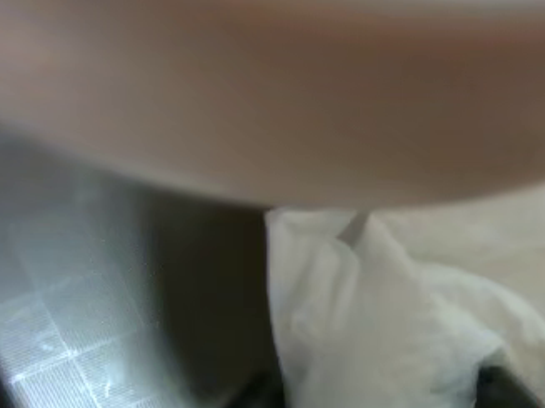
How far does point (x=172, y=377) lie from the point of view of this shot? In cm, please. ~10.5cm.
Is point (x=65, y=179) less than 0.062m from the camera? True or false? False.
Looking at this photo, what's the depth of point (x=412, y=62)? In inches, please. ~3.8in.
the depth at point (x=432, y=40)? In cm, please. ~9.5cm.
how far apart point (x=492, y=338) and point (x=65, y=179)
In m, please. ~0.078m.
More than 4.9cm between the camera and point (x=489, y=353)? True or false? True.
